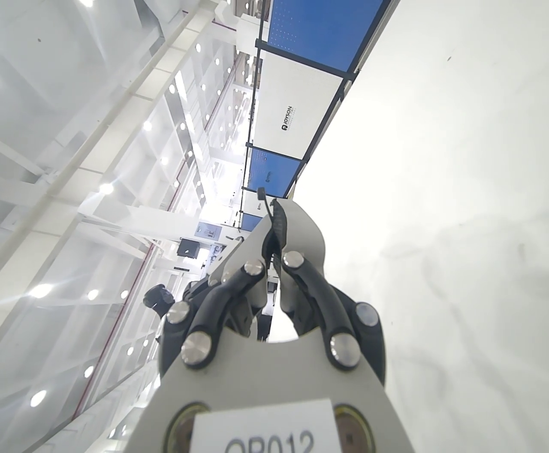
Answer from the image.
how far behind point column 72, row 245, depth-wise, is point column 95, row 410 (m)? Just the number. 0.82
If I'm looking through this camera, how far away is point column 385, row 244 (m)? Just the number. 0.20
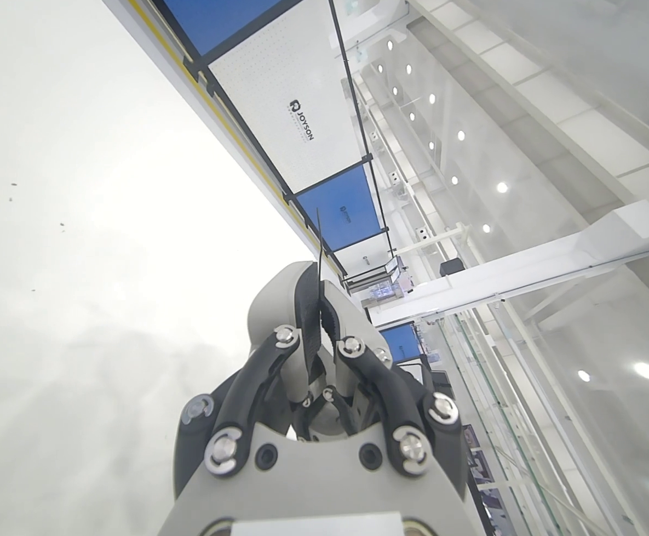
how far behind point column 116, row 497, depth-wise, is point column 589, row 131 (m)? Just the number. 3.10
If I'm looking through this camera, how far away is point column 513, row 369 (m)? Just the number. 4.77
